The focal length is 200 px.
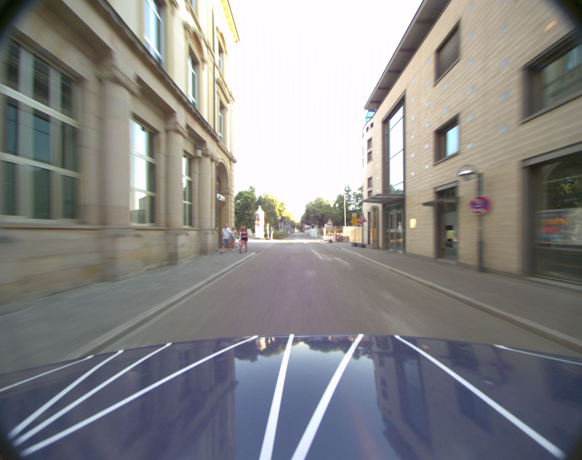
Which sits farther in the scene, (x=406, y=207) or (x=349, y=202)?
(x=349, y=202)

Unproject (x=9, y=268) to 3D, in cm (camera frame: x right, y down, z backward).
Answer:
(-481, 62, -348)

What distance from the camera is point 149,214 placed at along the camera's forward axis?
8.34 metres

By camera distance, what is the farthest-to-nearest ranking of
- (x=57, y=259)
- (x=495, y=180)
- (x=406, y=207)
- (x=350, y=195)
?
(x=350, y=195) → (x=406, y=207) → (x=495, y=180) → (x=57, y=259)

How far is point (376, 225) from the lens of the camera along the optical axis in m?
15.7

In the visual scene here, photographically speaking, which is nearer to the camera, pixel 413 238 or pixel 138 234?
pixel 138 234

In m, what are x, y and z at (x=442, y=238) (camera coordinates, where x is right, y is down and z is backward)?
(6.71, 0.26, -9.15)

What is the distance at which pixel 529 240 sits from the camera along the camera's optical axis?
563cm

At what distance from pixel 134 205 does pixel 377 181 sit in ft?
50.3

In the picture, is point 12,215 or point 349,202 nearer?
point 12,215

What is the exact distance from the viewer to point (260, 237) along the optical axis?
32.2 metres

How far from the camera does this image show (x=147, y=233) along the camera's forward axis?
7.39 metres

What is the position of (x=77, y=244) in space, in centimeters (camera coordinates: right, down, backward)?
(-532, 31, -506)

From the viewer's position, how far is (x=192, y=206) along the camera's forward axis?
1092 centimetres

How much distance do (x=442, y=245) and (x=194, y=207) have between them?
12.3 meters

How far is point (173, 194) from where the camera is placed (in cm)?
845

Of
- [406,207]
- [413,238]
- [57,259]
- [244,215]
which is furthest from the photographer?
[244,215]

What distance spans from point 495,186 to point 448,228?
265 centimetres

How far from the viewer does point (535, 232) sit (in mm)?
5534

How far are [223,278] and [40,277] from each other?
13.9 feet

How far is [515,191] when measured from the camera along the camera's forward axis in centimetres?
585

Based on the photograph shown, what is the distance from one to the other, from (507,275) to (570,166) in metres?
3.10

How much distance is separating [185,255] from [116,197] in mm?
3781
